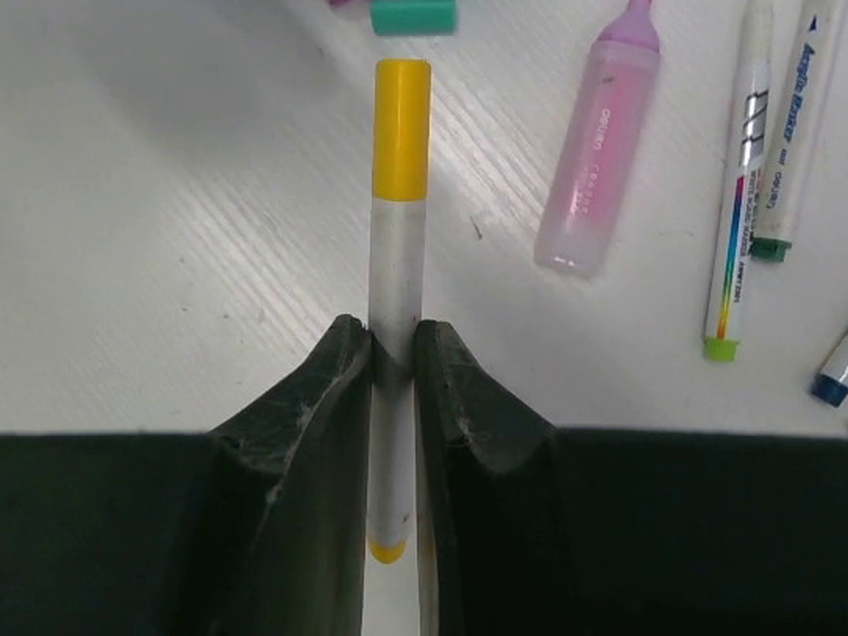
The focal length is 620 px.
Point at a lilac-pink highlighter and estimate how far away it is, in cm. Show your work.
Pixel: (622, 66)
Endpoints: (574, 117), (639, 135)
Span in the image = √((639 - 574)² + (135 - 117)²) = 67 px
True span ≈ 2.2 cm
Distance from the camera = focal length · true span / span in the image = 620 · 2.2 / 67 = 20.4 cm
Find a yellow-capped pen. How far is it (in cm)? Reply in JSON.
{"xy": [400, 82], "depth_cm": 12.9}
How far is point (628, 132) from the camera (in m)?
0.204
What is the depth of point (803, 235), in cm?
20.8
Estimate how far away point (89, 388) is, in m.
0.245
